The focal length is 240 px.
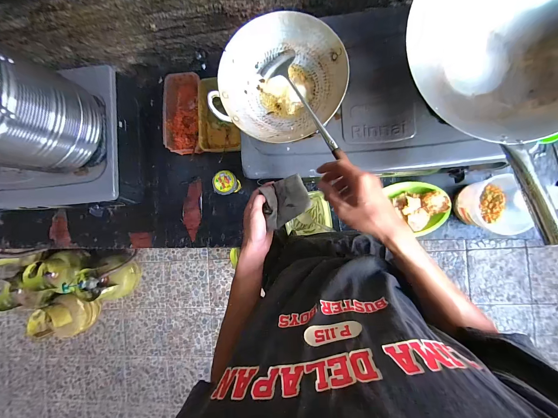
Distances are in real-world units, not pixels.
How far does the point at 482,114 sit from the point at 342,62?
1.098 ft

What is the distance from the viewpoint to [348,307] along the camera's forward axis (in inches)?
11.34

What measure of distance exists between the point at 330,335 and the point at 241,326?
0.723ft

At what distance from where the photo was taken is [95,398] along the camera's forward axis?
1669 mm

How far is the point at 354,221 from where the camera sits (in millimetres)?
358

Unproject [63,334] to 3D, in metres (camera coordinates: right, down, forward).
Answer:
(-1.411, 0.821, 1.634)

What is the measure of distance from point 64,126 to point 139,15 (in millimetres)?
382

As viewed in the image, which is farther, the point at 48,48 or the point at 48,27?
the point at 48,48

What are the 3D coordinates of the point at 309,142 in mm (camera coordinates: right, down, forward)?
(80, -174, 630)

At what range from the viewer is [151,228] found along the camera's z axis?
894 mm

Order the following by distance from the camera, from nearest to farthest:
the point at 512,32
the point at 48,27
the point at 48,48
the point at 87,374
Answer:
the point at 512,32
the point at 48,27
the point at 48,48
the point at 87,374

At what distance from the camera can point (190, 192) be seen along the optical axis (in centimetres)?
85.4

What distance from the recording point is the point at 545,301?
4.141 ft

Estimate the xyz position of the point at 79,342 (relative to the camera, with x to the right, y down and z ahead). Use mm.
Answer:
(-1303, 870, 1626)

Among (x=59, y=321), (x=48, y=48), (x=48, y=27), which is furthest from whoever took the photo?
(x=59, y=321)

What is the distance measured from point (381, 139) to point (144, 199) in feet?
2.595

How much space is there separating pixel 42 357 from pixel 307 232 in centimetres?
212.5

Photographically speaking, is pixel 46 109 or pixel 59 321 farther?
pixel 59 321

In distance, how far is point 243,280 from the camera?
452 millimetres

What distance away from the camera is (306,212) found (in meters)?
0.792

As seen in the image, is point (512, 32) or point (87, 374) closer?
point (512, 32)

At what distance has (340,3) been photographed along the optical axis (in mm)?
681

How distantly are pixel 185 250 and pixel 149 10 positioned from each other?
48.21 inches
